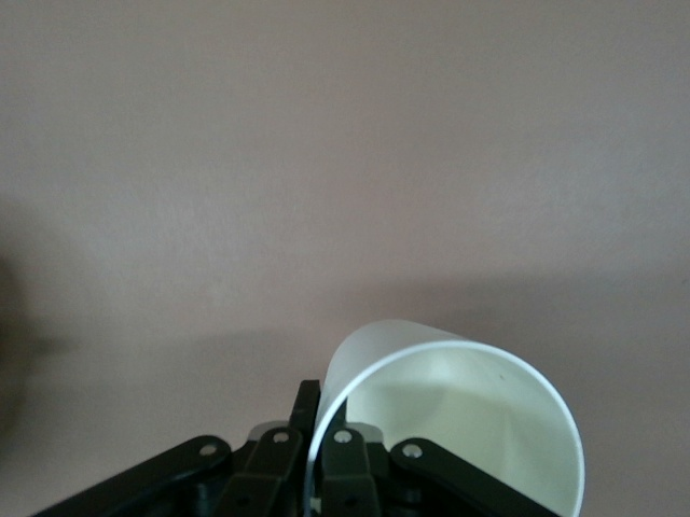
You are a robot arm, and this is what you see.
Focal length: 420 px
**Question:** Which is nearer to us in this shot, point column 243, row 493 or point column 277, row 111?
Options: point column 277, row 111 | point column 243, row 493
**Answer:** point column 243, row 493

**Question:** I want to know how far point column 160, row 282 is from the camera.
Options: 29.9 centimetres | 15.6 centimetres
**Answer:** 29.9 centimetres

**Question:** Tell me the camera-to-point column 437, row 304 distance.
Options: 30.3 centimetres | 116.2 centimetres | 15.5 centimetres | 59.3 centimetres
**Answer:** 30.3 centimetres

